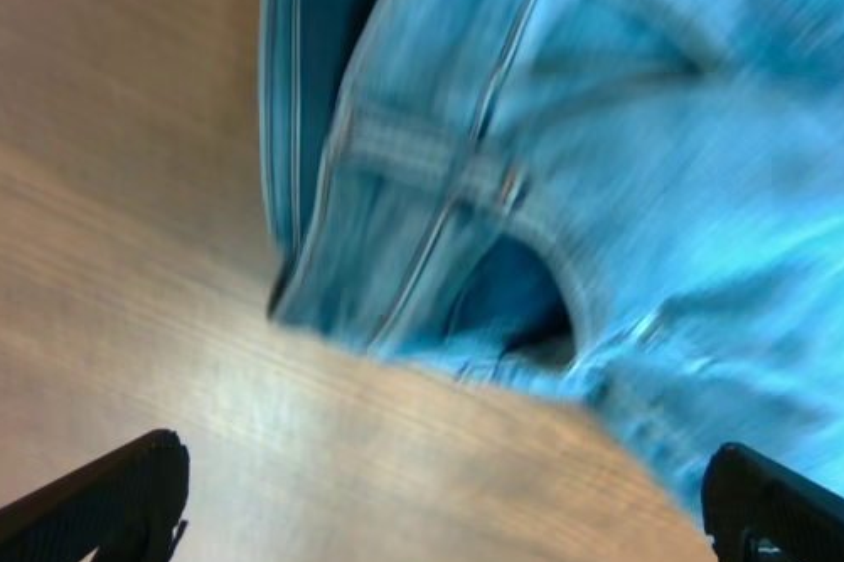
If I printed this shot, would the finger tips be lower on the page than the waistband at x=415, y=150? yes
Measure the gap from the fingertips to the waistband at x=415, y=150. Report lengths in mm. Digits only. 125
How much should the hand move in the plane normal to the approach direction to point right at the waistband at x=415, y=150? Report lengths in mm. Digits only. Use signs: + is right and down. [-12, -24]
